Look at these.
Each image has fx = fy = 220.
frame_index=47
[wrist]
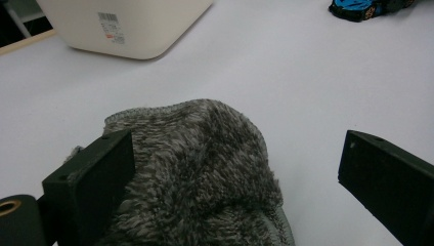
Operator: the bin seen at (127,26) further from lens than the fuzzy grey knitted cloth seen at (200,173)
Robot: yes
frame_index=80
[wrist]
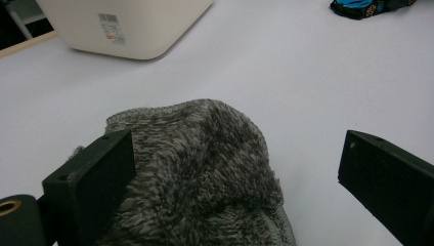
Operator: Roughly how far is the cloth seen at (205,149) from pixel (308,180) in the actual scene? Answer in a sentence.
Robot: The 3D distance between the cloth seen at (205,149) and pixel (308,180) comes to 10.2 cm.
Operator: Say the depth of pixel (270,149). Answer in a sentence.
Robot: Measured from the camera, pixel (270,149) is 19.1 cm away.
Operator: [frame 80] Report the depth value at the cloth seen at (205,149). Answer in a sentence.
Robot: The distance from the camera to the cloth seen at (205,149) comes out to 10.9 cm.
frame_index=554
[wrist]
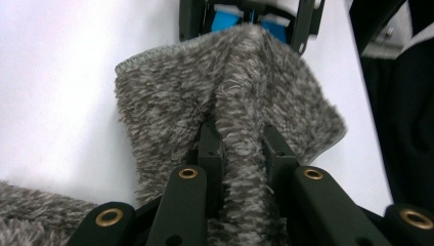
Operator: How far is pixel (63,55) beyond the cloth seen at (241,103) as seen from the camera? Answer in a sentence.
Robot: The difference in camera distance, pixel (63,55) minus the cloth seen at (241,103), is 8.2 cm.
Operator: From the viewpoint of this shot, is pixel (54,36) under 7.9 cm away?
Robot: no
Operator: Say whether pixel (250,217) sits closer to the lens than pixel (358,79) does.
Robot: yes
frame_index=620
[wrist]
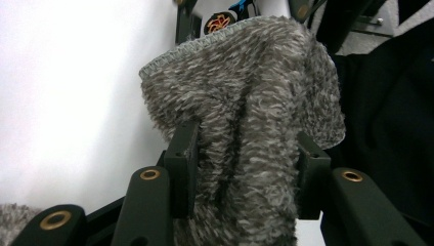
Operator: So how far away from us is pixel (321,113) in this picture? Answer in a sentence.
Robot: Pixel (321,113) is at a depth of 9.7 cm.
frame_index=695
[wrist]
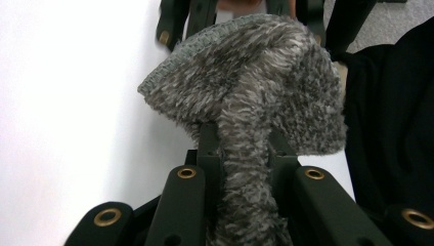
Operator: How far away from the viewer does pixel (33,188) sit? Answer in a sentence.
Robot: Pixel (33,188) is at a depth of 17.2 cm.
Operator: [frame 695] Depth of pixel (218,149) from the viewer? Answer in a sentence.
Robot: The depth of pixel (218,149) is 7.8 cm.
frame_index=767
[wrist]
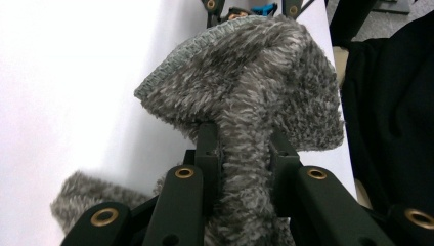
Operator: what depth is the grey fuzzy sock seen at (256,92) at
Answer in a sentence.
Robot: The depth of the grey fuzzy sock seen at (256,92) is 8.0 cm.
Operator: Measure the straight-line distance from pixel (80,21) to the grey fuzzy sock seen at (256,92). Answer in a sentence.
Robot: Measured in 3D, the distance from pixel (80,21) to the grey fuzzy sock seen at (256,92) is 22.4 cm.
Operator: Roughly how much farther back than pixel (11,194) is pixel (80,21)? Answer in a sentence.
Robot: Along the optical axis, pixel (80,21) is offset behind pixel (11,194) by 5.5 cm.
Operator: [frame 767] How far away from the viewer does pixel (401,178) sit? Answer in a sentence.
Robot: By my estimate, pixel (401,178) is 22.6 cm from the camera.
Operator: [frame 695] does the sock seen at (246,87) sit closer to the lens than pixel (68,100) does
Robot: yes
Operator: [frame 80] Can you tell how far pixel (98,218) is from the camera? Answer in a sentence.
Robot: The photo places pixel (98,218) at a depth of 6.4 cm.
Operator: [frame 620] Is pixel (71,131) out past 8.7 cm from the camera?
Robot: yes
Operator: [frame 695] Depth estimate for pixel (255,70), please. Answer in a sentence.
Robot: The z-distance from the camera to pixel (255,70) is 8.3 cm.
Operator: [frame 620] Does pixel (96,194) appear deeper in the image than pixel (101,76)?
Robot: no
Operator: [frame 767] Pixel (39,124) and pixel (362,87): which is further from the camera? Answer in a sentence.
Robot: Measured from the camera, the farther of pixel (39,124) and pixel (362,87) is pixel (362,87).
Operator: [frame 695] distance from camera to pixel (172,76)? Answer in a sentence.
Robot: Measured from the camera, pixel (172,76) is 9.0 cm away.
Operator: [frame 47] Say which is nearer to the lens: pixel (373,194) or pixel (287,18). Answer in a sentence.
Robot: Measured from the camera, the closer of pixel (373,194) and pixel (287,18) is pixel (373,194).
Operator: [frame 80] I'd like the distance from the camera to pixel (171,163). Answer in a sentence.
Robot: The scene depth at pixel (171,163) is 9.4 cm.
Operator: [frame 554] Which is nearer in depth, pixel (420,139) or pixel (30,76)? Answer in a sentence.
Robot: Of the two, pixel (420,139) and pixel (30,76), the one nearest the camera is pixel (30,76).
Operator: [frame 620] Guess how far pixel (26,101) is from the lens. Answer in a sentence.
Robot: Pixel (26,101) sits 17.7 cm from the camera.
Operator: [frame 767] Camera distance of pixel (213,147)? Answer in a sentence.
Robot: The estimated depth of pixel (213,147) from the camera is 7.7 cm.
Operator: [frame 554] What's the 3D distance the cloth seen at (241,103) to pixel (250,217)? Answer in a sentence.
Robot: The estimated distance from pixel (250,217) to the cloth seen at (241,103) is 4.0 cm.
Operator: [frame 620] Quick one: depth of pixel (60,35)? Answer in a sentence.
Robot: The photo places pixel (60,35) at a depth of 20.4 cm.
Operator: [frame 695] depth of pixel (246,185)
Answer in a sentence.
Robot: From the lens, pixel (246,185) is about 7.3 cm away.
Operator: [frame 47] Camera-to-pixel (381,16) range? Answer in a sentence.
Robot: Pixel (381,16) is at a depth of 35.4 cm.
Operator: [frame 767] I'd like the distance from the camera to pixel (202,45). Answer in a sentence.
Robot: From where the picture was taken, pixel (202,45) is about 8.5 cm away.
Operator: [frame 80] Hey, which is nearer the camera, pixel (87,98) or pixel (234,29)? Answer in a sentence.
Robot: Comparing pixel (87,98) with pixel (234,29), the nearer to the camera is pixel (87,98).
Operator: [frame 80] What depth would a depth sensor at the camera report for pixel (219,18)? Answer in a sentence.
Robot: The range from the camera to pixel (219,18) is 37.8 cm.
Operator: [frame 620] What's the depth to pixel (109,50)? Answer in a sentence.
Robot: The camera is separated from pixel (109,50) by 20.2 cm.
